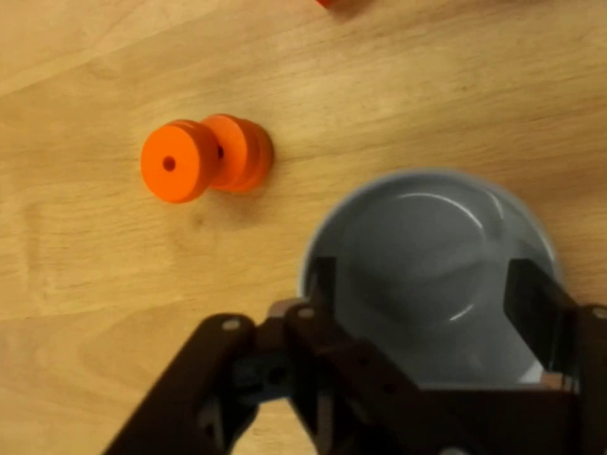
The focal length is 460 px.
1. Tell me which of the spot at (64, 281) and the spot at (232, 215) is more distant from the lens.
the spot at (64, 281)
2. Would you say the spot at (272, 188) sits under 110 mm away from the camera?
no
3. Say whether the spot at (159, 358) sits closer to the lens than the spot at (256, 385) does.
no
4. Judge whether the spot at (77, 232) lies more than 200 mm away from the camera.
yes
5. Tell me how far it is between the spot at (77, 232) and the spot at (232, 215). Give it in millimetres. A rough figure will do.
120 mm
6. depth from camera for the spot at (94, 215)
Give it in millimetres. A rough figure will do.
302 mm
